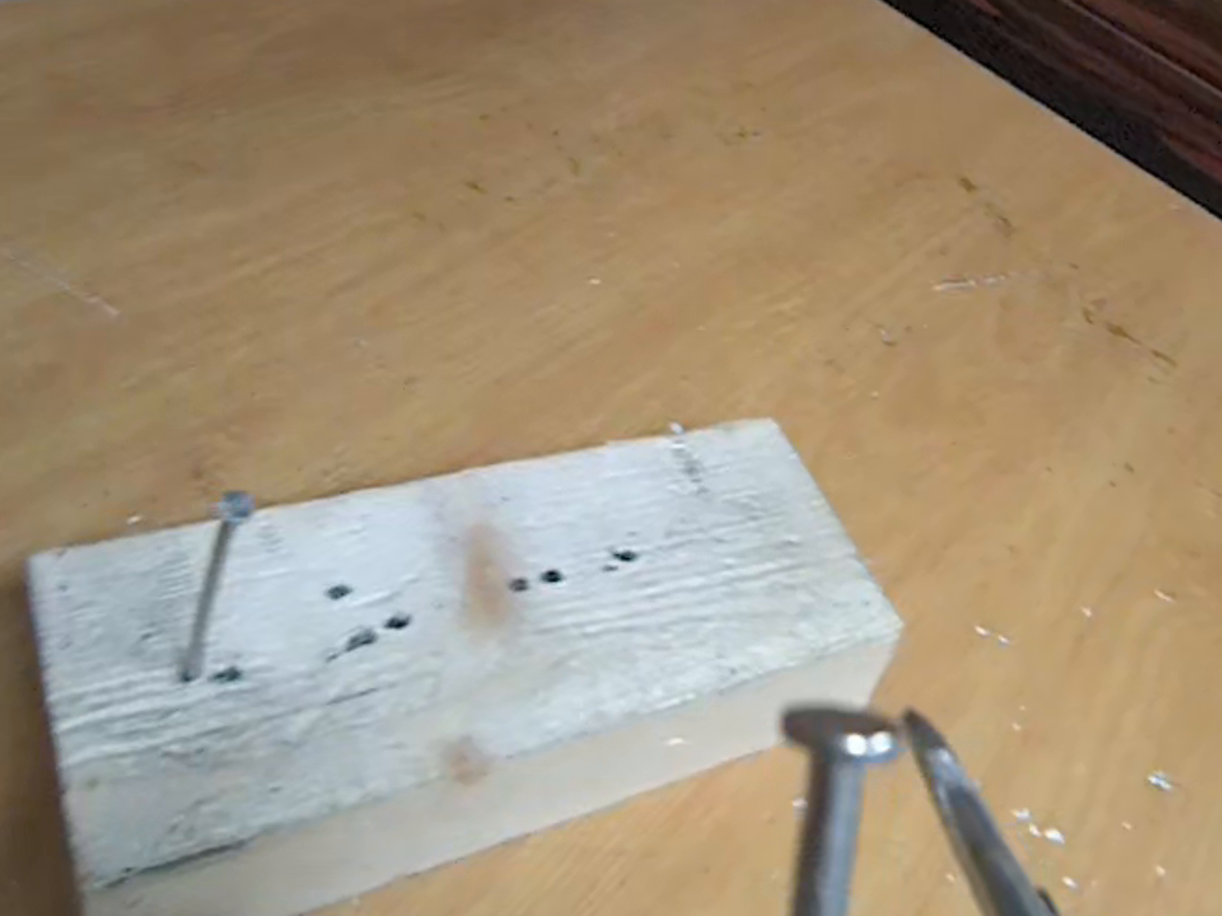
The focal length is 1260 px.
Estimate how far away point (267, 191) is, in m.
0.44
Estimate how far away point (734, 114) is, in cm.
57.6
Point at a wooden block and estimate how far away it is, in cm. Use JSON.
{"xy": [499, 644], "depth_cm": 29.5}
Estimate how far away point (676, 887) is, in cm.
30.8
